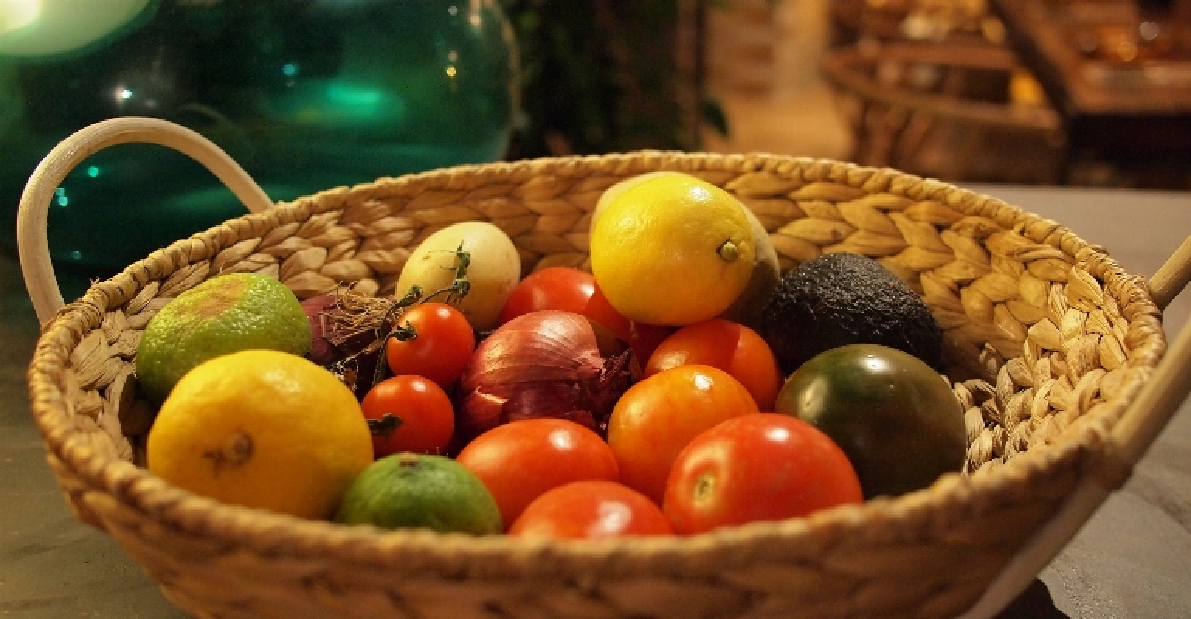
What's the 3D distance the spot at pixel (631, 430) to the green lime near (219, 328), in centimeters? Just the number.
15
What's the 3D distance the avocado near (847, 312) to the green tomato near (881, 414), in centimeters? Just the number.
8
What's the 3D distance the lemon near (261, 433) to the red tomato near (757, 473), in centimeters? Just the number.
15
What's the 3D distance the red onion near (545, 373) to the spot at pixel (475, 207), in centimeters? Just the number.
13
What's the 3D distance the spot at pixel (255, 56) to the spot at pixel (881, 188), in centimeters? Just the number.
27
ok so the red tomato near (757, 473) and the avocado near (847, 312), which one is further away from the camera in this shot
avocado
